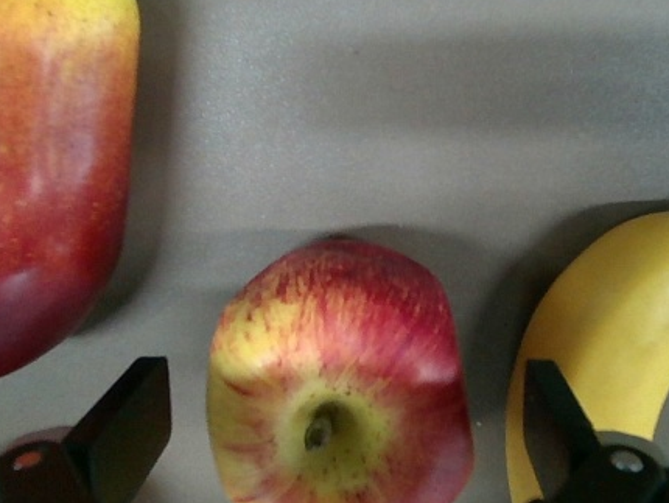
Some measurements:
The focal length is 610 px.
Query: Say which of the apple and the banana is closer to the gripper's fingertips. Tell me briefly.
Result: closer: the apple
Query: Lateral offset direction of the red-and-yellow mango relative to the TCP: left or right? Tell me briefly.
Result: Left, as far as I can tell.
